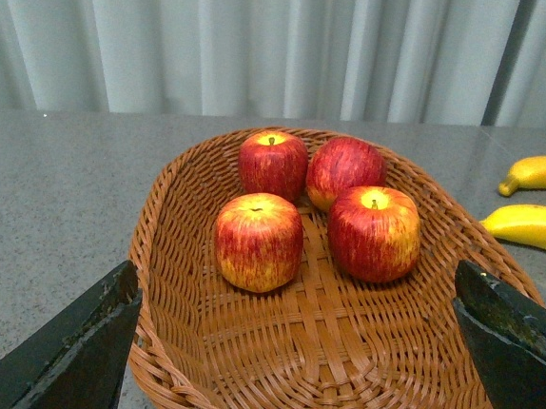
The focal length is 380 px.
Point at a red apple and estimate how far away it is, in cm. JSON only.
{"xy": [273, 157], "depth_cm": 33.7}
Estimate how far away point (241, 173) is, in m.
0.361
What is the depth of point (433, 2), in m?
0.558
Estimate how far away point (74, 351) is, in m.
0.068
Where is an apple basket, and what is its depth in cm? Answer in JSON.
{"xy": [333, 340], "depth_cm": 24.8}
